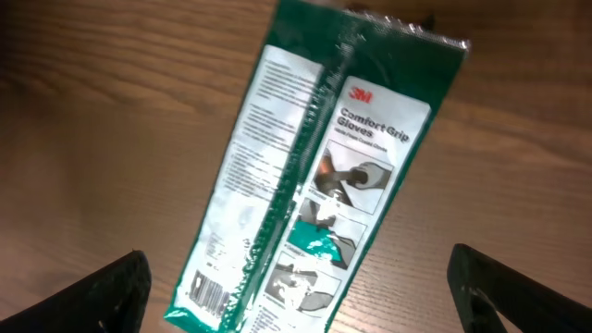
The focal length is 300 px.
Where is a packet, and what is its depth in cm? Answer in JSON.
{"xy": [354, 73], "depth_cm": 22.0}
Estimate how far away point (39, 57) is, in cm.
29.7
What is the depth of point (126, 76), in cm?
27.2
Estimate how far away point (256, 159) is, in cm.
24.7
